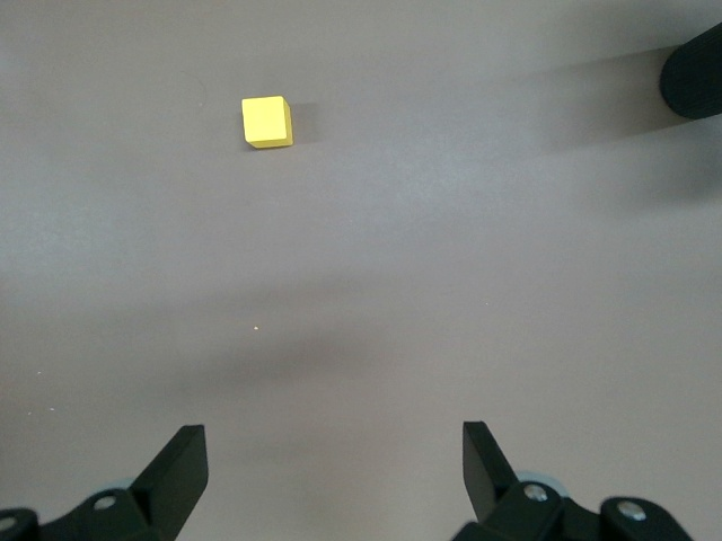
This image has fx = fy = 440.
In the actual world, pixel [220, 397] is how far from pixel [18, 303]? [cm]

Somewhere around 30.5 centimetres.

Report the point-to-point distance between pixel [564, 117] and pixel [615, 333]. [cm]

I'd say 29.4 centimetres.

Along the viewing direction, how far away is pixel [220, 397]? [cm]

Pixel [220, 397] sits about 60.6 centimetres away.

